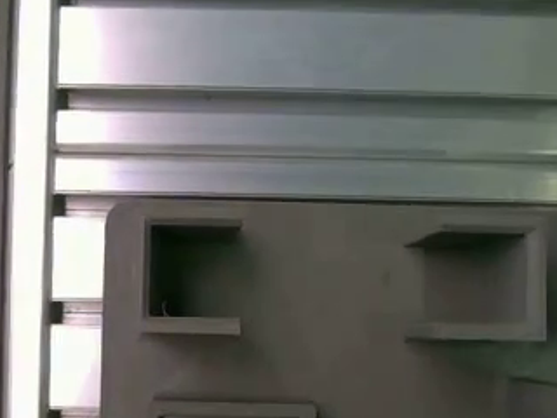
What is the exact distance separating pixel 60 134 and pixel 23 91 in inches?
0.84

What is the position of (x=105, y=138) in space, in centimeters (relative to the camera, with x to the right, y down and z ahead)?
(-6.5, -2.7, 26.0)

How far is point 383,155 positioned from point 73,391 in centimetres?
14.5

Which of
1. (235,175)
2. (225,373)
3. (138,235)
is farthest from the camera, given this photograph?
(235,175)

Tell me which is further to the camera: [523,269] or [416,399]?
[416,399]

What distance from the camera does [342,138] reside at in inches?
10.61

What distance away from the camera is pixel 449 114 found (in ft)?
0.904

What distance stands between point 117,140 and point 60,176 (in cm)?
2.6

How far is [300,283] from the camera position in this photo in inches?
9.89

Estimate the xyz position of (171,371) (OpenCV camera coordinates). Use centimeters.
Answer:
(-3.8, 5.8, 24.1)

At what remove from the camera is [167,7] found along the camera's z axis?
0.889 feet

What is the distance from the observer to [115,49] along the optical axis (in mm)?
265

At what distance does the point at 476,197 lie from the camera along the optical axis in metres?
0.271

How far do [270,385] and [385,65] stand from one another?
0.128 meters

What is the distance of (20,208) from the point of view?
25.1 centimetres

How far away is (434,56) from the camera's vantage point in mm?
277

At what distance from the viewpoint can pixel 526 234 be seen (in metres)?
0.224

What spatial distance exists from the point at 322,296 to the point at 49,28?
143 mm

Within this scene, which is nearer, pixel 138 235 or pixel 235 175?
pixel 138 235

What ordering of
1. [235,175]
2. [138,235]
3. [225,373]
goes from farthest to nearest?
[235,175] > [225,373] > [138,235]

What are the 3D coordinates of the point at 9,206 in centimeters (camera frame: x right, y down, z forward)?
(-10.2, -0.2, 25.4)

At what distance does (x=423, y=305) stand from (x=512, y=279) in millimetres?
35
